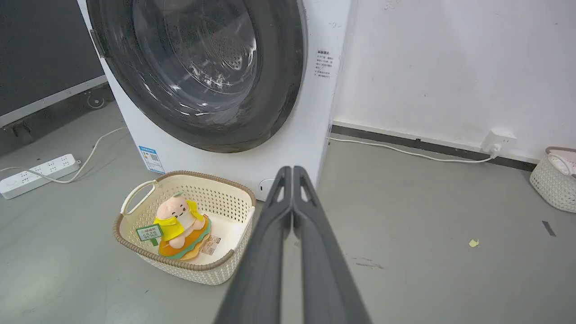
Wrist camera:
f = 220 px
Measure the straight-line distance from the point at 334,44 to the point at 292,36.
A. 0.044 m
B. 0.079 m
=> B
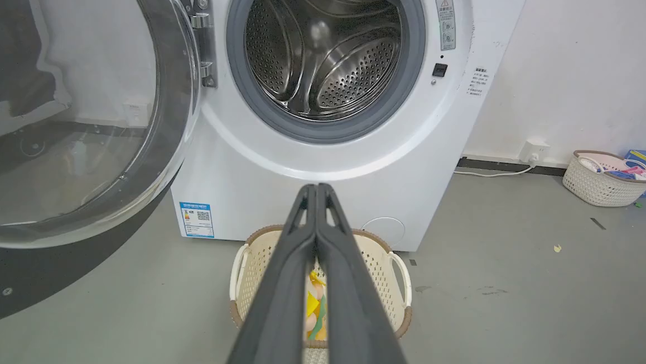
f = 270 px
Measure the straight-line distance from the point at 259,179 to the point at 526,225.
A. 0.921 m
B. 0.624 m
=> A
